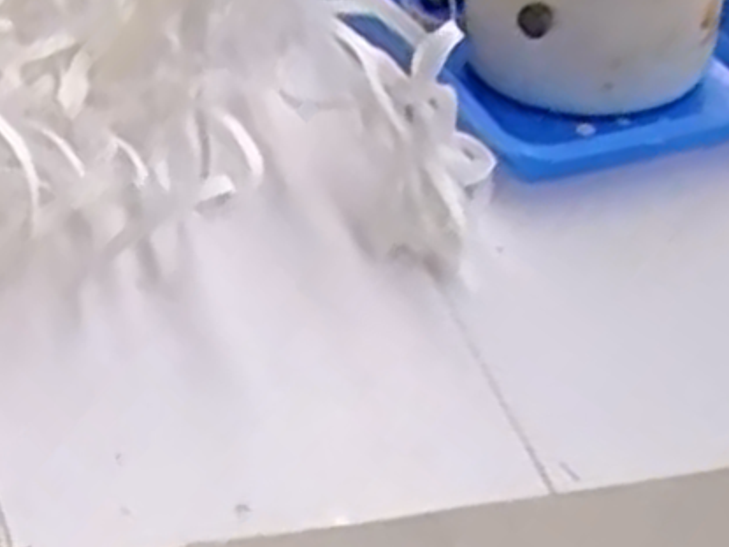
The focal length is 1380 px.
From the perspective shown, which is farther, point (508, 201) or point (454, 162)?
point (508, 201)

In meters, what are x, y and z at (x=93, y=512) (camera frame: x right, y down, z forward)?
(-0.101, 0.089, 0.508)

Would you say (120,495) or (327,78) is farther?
(327,78)

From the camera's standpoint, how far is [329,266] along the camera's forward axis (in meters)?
0.650

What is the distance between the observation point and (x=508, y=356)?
71.5cm

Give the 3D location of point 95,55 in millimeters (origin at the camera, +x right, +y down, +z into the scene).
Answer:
(-139, -112, 713)

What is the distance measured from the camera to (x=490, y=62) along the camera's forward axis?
77.3cm

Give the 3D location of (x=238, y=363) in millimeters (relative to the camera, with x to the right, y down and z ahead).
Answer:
(-54, 39, 592)

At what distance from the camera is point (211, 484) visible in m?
0.524

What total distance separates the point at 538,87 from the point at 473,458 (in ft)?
0.894

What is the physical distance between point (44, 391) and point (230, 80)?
8.68 inches

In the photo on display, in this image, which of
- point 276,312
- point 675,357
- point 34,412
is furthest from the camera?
point 675,357

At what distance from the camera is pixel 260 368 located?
0.588m

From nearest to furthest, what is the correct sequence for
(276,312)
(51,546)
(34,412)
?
(51,546) < (34,412) < (276,312)

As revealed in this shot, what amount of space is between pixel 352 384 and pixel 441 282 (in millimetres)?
84

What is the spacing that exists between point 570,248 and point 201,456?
0.250 m

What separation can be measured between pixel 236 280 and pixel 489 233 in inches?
5.90

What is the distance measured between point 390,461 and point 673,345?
0.663 feet

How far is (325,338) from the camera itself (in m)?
0.603

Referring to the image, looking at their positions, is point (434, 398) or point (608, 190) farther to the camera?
point (608, 190)

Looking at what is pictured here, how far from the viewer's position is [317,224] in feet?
2.222

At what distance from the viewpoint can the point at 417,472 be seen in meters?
0.538

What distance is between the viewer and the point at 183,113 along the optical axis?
27.03 inches
